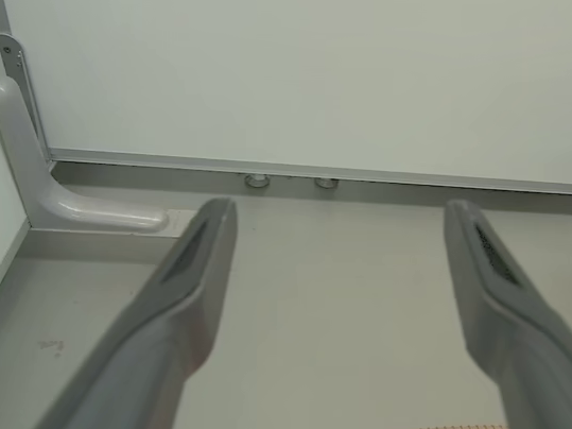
Give me the range from the camera to the point at column 273, row 101.
A: 128.5 centimeters
B: 66.9 centimeters
C: 34.8 centimeters
B
Give me the range from the camera to the point at column 137, row 114.
A: 67.9 centimeters
B: 124.2 centimeters
A
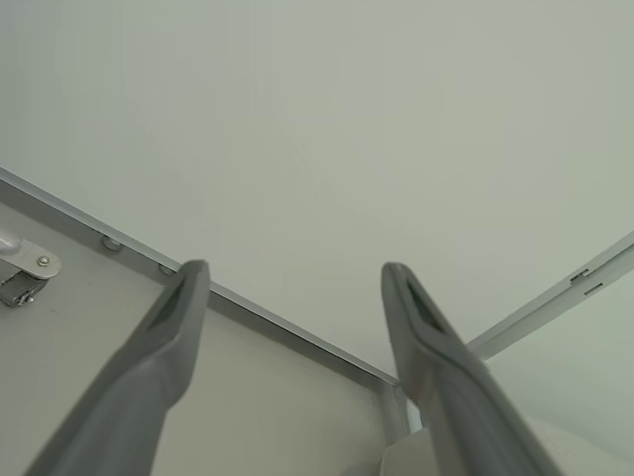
Give me the range from the camera to the point at column 76, row 444.
A: 5.6 centimeters
B: 22.5 centimeters
C: 11.2 centimeters
A
Give me the range from the camera to the point at column 227, row 1.
A: 95.9 centimeters
B: 49.3 centimeters
B
